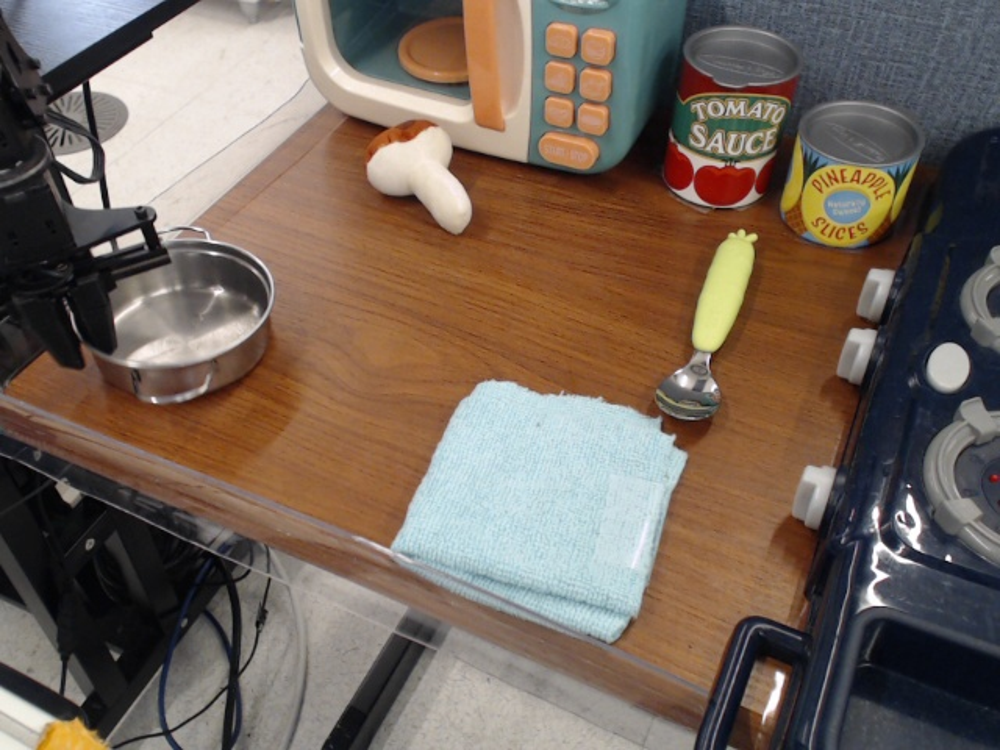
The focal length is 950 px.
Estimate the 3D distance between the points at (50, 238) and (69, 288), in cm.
3.3
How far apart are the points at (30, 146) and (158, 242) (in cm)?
7.4
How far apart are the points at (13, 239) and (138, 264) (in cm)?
5.7
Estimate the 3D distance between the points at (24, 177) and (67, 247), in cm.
4.3
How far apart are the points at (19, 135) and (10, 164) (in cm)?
1.4
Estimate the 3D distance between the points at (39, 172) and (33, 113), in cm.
2.4
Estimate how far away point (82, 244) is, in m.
0.427
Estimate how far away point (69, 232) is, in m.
0.420
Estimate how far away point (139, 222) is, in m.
0.437
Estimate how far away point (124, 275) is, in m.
0.452
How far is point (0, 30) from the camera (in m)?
0.362
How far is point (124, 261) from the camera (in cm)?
44.8
